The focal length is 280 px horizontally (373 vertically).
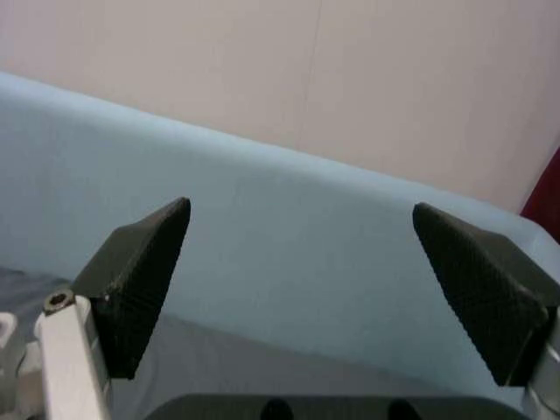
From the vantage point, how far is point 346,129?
48.9cm

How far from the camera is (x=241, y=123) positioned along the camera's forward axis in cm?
49.6

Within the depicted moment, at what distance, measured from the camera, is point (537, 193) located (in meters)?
0.48

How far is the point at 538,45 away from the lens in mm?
457

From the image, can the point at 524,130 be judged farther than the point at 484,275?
Yes

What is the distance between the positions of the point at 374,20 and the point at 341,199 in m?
0.23

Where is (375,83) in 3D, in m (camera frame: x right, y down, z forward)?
(0.166, -0.163, 0.477)

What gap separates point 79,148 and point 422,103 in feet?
1.84

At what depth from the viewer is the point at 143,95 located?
497mm

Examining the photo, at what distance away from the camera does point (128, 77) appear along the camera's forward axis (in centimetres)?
49.4

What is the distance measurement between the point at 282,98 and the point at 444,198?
0.28 metres

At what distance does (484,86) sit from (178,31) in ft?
1.70

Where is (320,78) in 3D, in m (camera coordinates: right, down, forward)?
(0.073, -0.170, 0.480)

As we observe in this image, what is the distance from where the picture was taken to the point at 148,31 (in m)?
0.48

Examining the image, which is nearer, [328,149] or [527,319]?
[527,319]

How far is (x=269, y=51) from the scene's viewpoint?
0.48 m

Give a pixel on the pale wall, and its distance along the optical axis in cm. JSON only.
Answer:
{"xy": [394, 79], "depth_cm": 47.5}
